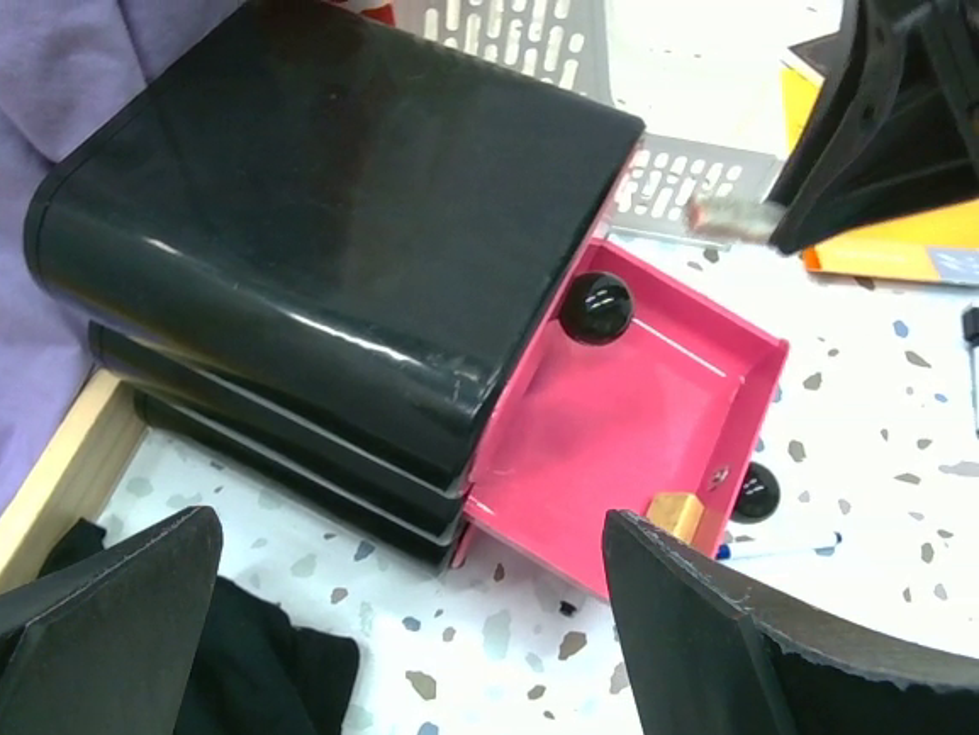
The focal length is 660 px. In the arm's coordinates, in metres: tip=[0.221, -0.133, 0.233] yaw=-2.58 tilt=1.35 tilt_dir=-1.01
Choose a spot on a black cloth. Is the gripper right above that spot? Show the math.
Black cloth: pixel (258, 705)
Where the gripper would land: (415, 668)
Gap right in the image ≈ -0.065 m
Gap up in the image ≈ -0.024 m
Image right, in the arm's axes = (cos(yaw), sin(yaw)) = (cos(-2.58), sin(-2.58)) = (-0.846, -0.533)
Image up, in the arm's axes = (-sin(yaw), cos(yaw)) = (0.533, -0.846)
Move = gap right × image right + gap up × image up = -0.065 × (-0.846, -0.533) + (-0.024) × (0.533, -0.846) = (0.042, 0.055) m
New position = tip + move = (0.221, -0.133) + (0.042, 0.055) = (0.263, -0.078) m
Length of the move = √(0.042² + 0.055²) = 0.069 m
Lined up (within 0.02 m)? 0.069 ≥ 0.02, so no
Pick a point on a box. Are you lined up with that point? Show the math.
Box: pixel (333, 253)
Where the gripper would land: (415, 668)
Gap right in the image ≈ -0.031 m
Gap up in the image ≈ 0.114 m
Image right, in the arm's axes = (cos(yaw), sin(yaw)) = (cos(-2.58), sin(-2.58)) = (-0.846, -0.533)
Image up, in the arm's axes = (-sin(yaw), cos(yaw)) = (0.533, -0.846)
Move = gap right × image right + gap up × image up = -0.031 × (-0.846, -0.533) + 0.114 × (0.533, -0.846) = (0.087, -0.080) m
New position = tip + move = (0.221, -0.133) + (0.087, -0.080) = (0.308, -0.213) m
Length of the move = √(0.087² + (-0.080)²) = 0.118 m
Lined up (within 0.02 m)? 0.118 ≥ 0.02, so no
